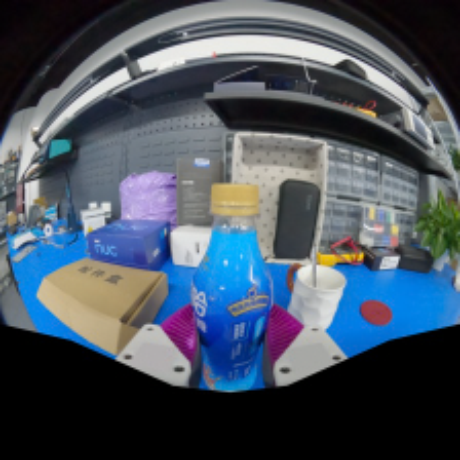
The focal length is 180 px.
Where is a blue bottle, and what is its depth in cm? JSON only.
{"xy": [233, 286], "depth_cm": 9.0}
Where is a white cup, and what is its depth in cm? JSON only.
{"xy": [311, 304], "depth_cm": 21.5}
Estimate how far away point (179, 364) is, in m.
0.062
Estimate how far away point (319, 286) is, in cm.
26.9
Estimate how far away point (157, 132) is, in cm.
69.9
